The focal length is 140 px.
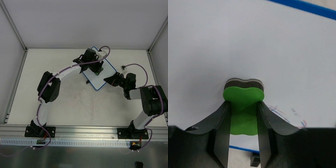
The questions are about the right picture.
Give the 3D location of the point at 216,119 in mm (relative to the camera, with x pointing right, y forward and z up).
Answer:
(-23, 88, -23)

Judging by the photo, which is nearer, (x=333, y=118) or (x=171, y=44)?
(x=171, y=44)

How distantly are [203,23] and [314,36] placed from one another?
0.094 metres

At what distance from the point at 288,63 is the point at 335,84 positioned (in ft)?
0.167

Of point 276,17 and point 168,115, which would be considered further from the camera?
point 168,115

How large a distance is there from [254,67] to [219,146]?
81 millimetres

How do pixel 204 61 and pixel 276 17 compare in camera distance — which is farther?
pixel 204 61

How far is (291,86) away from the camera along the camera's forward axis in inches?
5.45

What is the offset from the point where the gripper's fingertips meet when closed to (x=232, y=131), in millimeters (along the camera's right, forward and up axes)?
(-13, 1, -33)

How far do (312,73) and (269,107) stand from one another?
0.057 m

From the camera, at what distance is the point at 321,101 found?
5.73 inches

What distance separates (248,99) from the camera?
0.420 ft

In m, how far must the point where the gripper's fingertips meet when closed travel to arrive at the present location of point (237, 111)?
0.016

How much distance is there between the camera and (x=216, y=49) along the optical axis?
128 mm

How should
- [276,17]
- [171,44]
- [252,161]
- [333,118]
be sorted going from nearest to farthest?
1. [276,17]
2. [171,44]
3. [333,118]
4. [252,161]

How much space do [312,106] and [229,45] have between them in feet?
0.350

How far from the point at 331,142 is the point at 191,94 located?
0.158m

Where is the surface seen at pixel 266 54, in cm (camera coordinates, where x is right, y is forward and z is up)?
(1.3, 12.4, 2.6)

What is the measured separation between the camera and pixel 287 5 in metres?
0.103

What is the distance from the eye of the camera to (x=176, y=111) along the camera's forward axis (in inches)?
6.82

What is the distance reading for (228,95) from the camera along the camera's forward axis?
12.8 cm

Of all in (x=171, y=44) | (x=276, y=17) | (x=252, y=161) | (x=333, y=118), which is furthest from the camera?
(x=252, y=161)

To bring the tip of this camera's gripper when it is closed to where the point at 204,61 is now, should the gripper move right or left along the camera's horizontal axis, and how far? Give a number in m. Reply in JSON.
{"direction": "left", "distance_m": 0.039}

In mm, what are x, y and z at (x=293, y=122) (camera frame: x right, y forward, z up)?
(49, 163, -45)

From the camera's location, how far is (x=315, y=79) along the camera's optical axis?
13.2cm

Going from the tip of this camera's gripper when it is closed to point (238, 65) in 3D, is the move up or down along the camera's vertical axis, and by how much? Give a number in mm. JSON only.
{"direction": "up", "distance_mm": 38}

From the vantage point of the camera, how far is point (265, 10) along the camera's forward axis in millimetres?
106
